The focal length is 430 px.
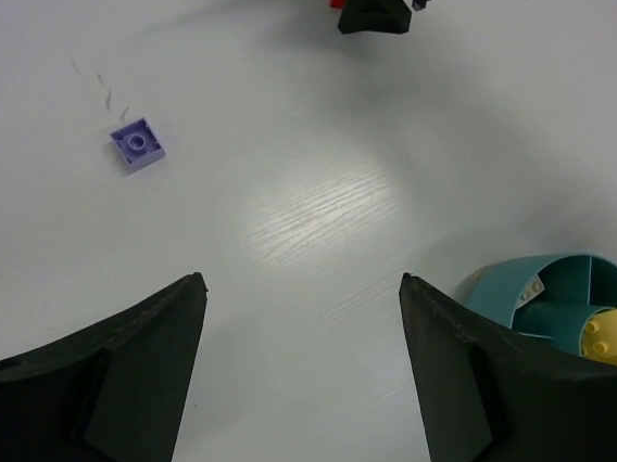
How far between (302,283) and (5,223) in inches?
9.77

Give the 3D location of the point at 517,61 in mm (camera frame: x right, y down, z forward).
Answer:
(234, -190, 467)

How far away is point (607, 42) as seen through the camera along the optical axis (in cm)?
49.7

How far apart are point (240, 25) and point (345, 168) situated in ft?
0.553

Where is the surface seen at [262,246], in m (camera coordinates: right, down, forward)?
(-0.042, 0.014, 0.387)

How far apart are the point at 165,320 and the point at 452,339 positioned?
0.073 metres

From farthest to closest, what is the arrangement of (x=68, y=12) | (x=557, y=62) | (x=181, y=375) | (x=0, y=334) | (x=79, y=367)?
(x=557, y=62), (x=68, y=12), (x=0, y=334), (x=181, y=375), (x=79, y=367)

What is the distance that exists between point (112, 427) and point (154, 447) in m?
0.025

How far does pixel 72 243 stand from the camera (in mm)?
355

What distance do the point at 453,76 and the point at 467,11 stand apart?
3.17 inches

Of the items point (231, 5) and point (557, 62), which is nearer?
point (231, 5)

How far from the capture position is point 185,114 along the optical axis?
1.262ft

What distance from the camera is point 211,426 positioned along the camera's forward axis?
0.362 m

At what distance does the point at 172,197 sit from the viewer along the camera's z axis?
0.375 m

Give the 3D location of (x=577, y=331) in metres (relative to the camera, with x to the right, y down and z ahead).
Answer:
(0.206, 0.077, 0.318)

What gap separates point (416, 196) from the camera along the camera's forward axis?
1.390 ft

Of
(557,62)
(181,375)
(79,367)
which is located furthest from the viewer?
(557,62)

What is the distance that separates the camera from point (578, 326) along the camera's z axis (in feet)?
1.046

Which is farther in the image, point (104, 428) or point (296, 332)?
point (296, 332)

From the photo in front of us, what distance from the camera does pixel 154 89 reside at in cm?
38.1

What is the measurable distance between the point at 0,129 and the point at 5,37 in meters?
0.079

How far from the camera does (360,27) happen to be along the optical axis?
40.1 centimetres
